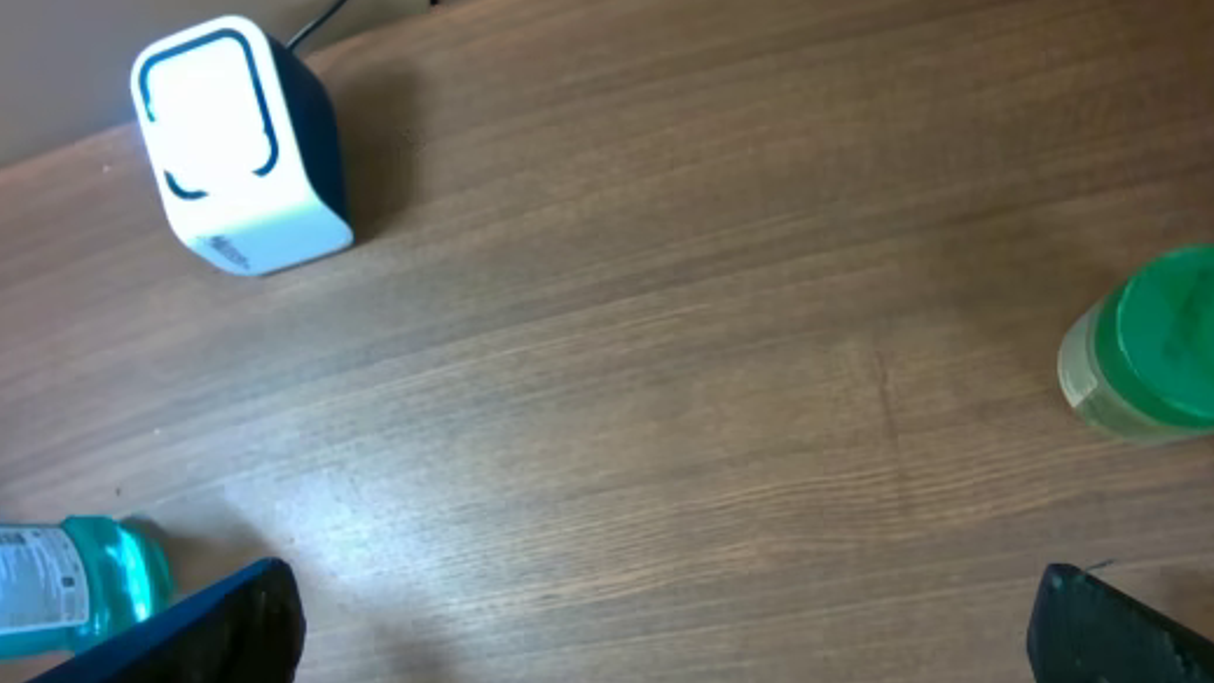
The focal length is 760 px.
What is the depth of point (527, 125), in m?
0.461
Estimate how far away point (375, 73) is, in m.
0.497
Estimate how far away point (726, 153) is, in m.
0.426
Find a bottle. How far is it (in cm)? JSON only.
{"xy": [1191, 349], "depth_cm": 27.3}
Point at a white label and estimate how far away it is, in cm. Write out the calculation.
Location: (31, 595)
Edge pixels: (15, 526), (29, 630)
Apparent span = √((29 - 15)² + (630 - 526)²) = 105 px
Physical span ≈ 5.3 cm
Depth = focal length × physical span / apparent span = 760 × 5.3 / 105 = 38.4 cm
